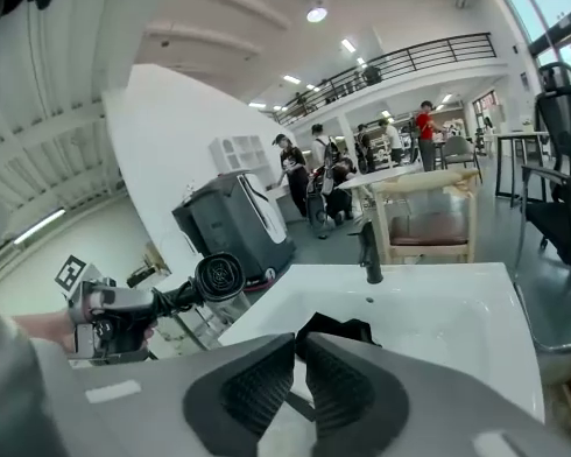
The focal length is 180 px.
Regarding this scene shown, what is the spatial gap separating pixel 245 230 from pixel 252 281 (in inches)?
19.39

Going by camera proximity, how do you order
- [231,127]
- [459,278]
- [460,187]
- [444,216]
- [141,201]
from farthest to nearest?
[231,127], [141,201], [444,216], [460,187], [459,278]

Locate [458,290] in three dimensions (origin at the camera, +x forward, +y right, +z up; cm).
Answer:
(27.7, 39.1, -13.2)

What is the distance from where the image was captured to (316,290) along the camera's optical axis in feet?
1.780

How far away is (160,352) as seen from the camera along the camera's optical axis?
1.536 m

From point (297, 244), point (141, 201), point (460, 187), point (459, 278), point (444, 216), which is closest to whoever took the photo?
point (459, 278)

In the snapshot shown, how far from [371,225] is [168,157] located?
2706mm

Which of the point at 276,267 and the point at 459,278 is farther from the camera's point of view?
the point at 276,267

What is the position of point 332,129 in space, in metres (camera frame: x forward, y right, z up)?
(5.371, 1.482, 3.262)

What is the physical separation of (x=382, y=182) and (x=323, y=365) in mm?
667

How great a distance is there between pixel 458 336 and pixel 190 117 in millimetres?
3634

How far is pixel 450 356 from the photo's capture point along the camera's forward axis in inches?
8.73

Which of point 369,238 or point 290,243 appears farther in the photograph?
point 290,243

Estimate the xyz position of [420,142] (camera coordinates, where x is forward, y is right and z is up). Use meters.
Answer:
(2.577, 2.386, 1.636)

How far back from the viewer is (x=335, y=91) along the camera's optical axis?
16.150 feet

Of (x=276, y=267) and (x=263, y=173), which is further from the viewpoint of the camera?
(x=263, y=173)

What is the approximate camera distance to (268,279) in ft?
5.232

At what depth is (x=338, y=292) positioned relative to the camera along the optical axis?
48.8 cm

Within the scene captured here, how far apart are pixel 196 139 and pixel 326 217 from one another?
2.354 m

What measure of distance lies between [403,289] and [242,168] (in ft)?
10.132

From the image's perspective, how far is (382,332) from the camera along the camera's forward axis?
383 mm

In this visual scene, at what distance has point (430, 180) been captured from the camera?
45.4 cm

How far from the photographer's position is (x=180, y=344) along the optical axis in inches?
60.58
